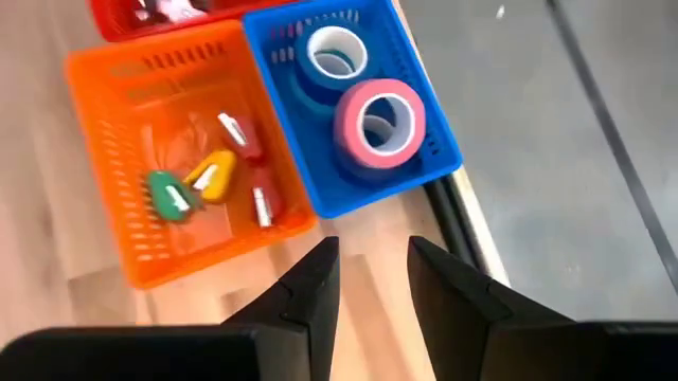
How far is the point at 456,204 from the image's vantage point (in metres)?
0.288

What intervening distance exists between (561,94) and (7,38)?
5.492 ft

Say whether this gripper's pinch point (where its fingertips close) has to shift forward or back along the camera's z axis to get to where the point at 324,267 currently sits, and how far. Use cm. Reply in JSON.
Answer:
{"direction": "back", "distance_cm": 2.7}

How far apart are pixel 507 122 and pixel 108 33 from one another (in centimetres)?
137.4

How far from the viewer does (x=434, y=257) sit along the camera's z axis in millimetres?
87

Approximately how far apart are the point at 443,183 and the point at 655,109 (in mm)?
1842

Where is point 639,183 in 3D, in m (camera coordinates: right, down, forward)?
(1.224, -0.029, 1.417)

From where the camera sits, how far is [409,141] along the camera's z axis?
0.243 meters

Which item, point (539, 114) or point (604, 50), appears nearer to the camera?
point (539, 114)

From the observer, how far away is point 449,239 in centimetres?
28.8

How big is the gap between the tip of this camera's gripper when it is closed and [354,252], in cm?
16.9

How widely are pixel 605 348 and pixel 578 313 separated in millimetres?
1496

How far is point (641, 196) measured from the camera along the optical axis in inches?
55.29

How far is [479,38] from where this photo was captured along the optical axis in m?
1.385

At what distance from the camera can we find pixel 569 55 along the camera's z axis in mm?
1483

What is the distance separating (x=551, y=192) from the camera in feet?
4.301

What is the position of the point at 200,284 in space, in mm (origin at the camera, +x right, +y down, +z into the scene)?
(-106, 68, 249)

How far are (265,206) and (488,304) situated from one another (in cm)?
20.7

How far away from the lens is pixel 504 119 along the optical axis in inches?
52.39

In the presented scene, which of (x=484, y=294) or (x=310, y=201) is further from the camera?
(x=310, y=201)

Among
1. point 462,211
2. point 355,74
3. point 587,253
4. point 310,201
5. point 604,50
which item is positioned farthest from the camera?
point 604,50

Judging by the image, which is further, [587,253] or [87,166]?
[587,253]

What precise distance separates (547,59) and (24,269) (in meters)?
1.738

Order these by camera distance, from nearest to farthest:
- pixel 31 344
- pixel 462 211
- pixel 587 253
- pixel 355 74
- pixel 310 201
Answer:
1. pixel 31 344
2. pixel 310 201
3. pixel 355 74
4. pixel 462 211
5. pixel 587 253

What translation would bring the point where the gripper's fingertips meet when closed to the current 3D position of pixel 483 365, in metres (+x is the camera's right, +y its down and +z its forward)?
(0.014, 0.012, -0.049)

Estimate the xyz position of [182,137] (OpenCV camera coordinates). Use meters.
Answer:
(-0.126, -0.041, 0.264)

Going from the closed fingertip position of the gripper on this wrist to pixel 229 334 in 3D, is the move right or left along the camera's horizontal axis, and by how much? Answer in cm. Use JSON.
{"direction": "left", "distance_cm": 2.3}
